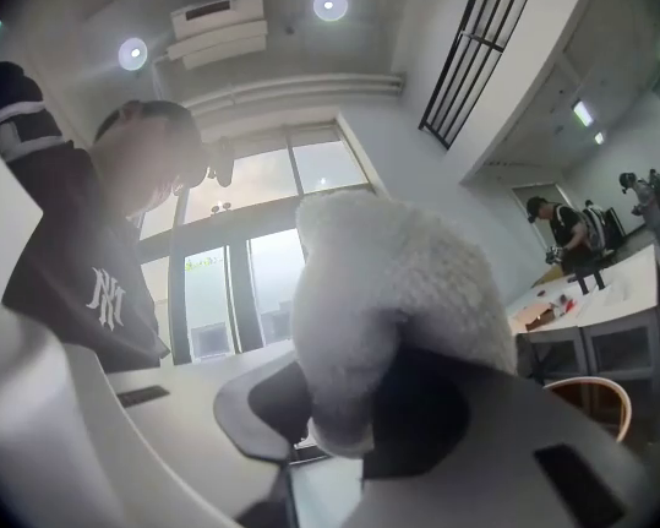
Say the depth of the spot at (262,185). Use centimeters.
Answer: 225.4cm
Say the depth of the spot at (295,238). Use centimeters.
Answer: 201.9cm
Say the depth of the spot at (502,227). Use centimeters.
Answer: 183.0cm
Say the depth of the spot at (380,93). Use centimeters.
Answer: 259.2cm
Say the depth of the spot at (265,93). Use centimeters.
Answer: 224.4cm
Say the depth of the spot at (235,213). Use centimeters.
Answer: 203.8cm
